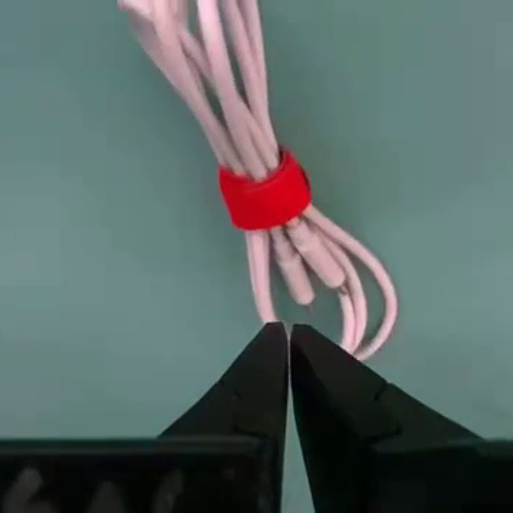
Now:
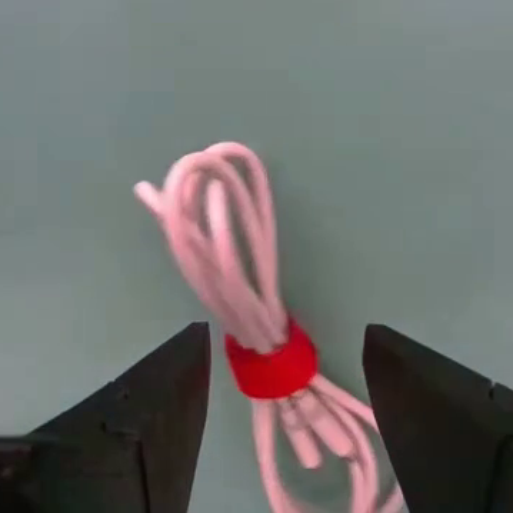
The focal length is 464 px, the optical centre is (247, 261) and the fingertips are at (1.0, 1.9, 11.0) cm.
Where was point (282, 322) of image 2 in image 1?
[274, 148]
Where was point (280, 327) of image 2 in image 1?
[273, 152]
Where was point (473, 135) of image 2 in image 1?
out of view
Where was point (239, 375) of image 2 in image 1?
[232, 206]
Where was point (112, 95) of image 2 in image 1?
out of view
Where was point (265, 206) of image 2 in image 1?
[252, 18]
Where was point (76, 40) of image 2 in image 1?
out of view
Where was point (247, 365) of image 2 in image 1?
[241, 193]
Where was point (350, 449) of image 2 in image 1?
[342, 281]
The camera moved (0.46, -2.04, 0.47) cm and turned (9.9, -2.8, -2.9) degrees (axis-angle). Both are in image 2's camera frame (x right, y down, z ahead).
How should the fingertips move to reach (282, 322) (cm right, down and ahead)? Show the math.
In image 1: (274, 148)
Lens distortion: small
With the camera's turn undone = (274, 148) rotated by (-9.9, 2.8, 2.9) degrees = (299, 232)
Disparity in y = 232 - 322 = -90 px
Pixels from centre = 232 - 261 = -29 px
Depth = (focal length × move down - pixels from centre × move ahead) / disparity = (464 × (-2.04) - (-29) × 0.47) / (-90) = (-946.56 - (-13.63)) / (-90) = -932.93 / (-90) = 10.4 cm
Right of the camera = (x - centre x) × depth / focal length = (282 - 247) × 10.4 / 464 = 0.8 cm
Down from the camera = (y - centre y) × depth / focal length = (322 - 261) × 10.4 / 464 = 1.4 cm
From the fingertips = (right, down, depth) - fingertips = (0.8, 1.4, 10.4) - (1.0, 1.9, 11.0) = (-0.2, -0.5, -0.6) cm
Would closing now pinch that exact spot? yes
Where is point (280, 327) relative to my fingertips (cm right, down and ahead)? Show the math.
In image 1: (273, 152)
Lens distortion: small
With the camera's turn undone = (273, 152) rotated by (-9.9, 2.8, 2.9) degrees = (298, 236)
Disparity in y = 236 - 327 = -91 px
Pixels from centre = 236 - 261 = -25 px
Depth = (focal length × move down - pixels from centre × move ahead) / disparity = (464 × (-2.04) - (-25) × 0.47) / (-91) = (-946.56 - (-11.75)) / (-91) = -934.81 / (-91) = 10.3 cm
Right of the camera = (x - centre x) × depth / focal length = (280 - 247) × 10.3 / 464 = 0.7 cm
Down from the camera = (y - centre y) × depth / focal length = (327 - 261) × 10.3 / 464 = 1.5 cm
From the fingertips = (right, down, depth) - fingertips = (0.7, 1.5, 10.3) - (1.0, 1.9, 11.0) = (-0.3, -0.4, -0.7) cm
Would closing now pinch that exact spot? yes
